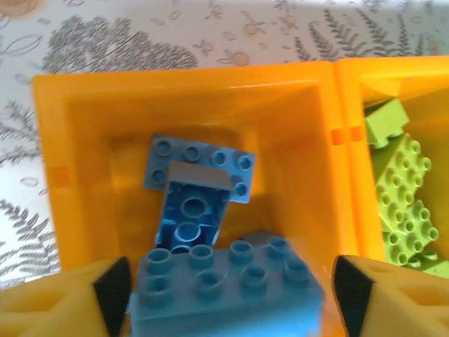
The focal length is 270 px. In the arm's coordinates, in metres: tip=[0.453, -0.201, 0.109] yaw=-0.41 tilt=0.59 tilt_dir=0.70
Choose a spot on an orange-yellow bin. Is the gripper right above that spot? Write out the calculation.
Orange-yellow bin: pixel (278, 112)
Going straight down, the gripper lands at: (223, 260)
Error right in the picture ~ 0.042 m
Error up in the picture ~ 0.071 m
Picture right, in the arm's axes = (cos(yaw), sin(yaw)) = (cos(-0.41), sin(-0.41)) = (0.917, -0.399)
Picture up, in the arm's axes = (-sin(yaw), cos(yaw)) = (0.399, 0.917)
Move = error right * picture right + error up * picture up = 0.042 * (0.917, -0.399) + 0.071 * (0.399, 0.917) = (0.067, 0.048) m
Goal = tip + move = (0.453, -0.201) + (0.067, 0.048) = (0.520, -0.153) m
Distance to move = sqrt(0.067**2 + 0.048**2) = 0.082 m
Lined up (within 0.02 m)? 0.082 >= 0.02, so no
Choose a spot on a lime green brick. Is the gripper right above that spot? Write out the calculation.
Lime green brick: pixel (386, 119)
Going straight down, the gripper lands at: (223, 260)
Error right in the picture ~ 0.126 m
Error up in the picture ~ 0.072 m
Picture right, in the arm's axes = (cos(yaw), sin(yaw)) = (cos(-0.41), sin(-0.41)) = (0.917, -0.399)
Picture up, in the arm's axes = (-sin(yaw), cos(yaw)) = (0.399, 0.917)
Move = error right * picture right + error up * picture up = 0.126 * (0.917, -0.399) + 0.072 * (0.399, 0.917) = (0.144, 0.016) m
Goal = tip + move = (0.453, -0.201) + (0.144, 0.016) = (0.597, -0.185) m
Distance to move = sqrt(0.144**2 + 0.016**2) = 0.145 m
Lined up (within 0.02 m)? 0.145 >= 0.02, so no
